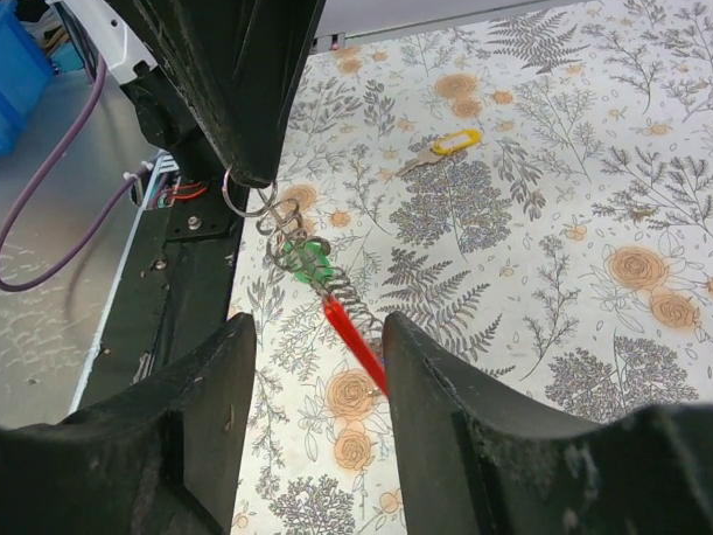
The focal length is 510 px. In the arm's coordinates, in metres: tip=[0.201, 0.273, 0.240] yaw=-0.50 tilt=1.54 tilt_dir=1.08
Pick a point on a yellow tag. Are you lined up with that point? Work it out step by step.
Yellow tag: pixel (462, 138)
Going straight down, the gripper lands at: (406, 501)
Gap right in the picture: about 0.090 m
Gap up in the picture: about 0.331 m
Picture right, in the arm's axes = (cos(yaw), sin(yaw)) = (cos(-0.50), sin(-0.50)) = (0.878, -0.479)
Picture up, in the arm's axes = (-sin(yaw), cos(yaw)) = (0.479, 0.878)
Move = gap right * picture right + gap up * picture up = 0.090 * (0.878, -0.479) + 0.331 * (0.479, 0.878) = (0.238, 0.248) m
Target = tip + move = (0.201, 0.273) + (0.238, 0.248) = (0.439, 0.521) m
Length of the move = sqrt(0.238^2 + 0.248^2) = 0.344 m
Lined up (within 0.02 m)? 0.344 >= 0.02, so no
